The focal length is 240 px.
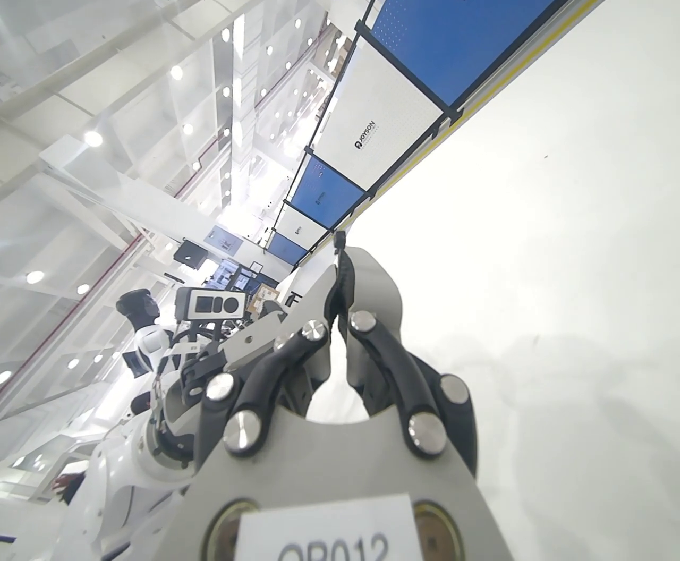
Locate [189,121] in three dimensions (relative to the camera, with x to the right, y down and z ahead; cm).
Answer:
(-285.4, -245.1, 409.1)

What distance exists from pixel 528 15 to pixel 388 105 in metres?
1.01

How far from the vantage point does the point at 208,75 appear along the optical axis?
3.90m

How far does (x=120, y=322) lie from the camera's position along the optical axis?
184.90 inches

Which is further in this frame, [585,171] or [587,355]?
[585,171]

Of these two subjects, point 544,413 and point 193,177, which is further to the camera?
point 193,177

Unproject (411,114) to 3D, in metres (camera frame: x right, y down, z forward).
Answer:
(0.510, -1.329, 2.100)

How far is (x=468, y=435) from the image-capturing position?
0.202 feet

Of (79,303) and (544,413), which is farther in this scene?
(79,303)

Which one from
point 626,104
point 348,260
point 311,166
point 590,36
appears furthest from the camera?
point 311,166

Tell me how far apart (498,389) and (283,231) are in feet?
11.92

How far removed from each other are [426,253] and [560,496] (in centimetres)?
24.0

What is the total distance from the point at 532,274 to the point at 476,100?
7.979 ft

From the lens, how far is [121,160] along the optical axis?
3528mm

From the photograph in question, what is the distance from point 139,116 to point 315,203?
2.95 m

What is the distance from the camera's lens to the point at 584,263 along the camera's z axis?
0.494ft

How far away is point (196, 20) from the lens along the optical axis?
329.6 centimetres

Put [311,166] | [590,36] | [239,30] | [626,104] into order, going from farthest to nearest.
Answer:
1. [239,30]
2. [311,166]
3. [590,36]
4. [626,104]

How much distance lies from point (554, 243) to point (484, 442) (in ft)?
0.48

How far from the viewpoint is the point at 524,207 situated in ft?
0.71

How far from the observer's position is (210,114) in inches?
169.59

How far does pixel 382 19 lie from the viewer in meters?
1.62

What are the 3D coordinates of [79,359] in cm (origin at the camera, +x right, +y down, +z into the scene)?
(-515.6, 181.3, 440.5)
